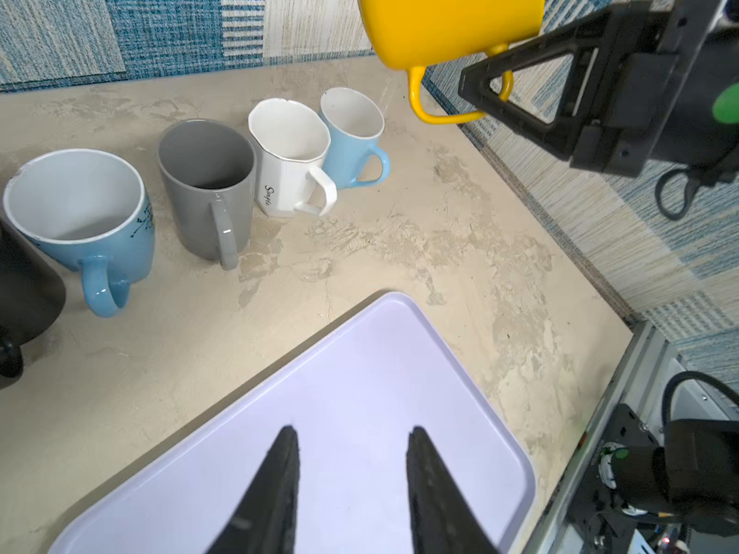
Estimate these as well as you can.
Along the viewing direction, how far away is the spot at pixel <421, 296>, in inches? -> 16.8 in
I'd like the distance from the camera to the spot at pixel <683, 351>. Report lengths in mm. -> 573 mm
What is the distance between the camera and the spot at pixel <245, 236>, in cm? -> 34.4 cm
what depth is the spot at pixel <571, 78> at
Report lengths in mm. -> 165 mm
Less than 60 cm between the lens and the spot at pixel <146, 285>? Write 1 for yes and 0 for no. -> 1
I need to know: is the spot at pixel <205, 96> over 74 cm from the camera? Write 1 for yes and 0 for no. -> 0
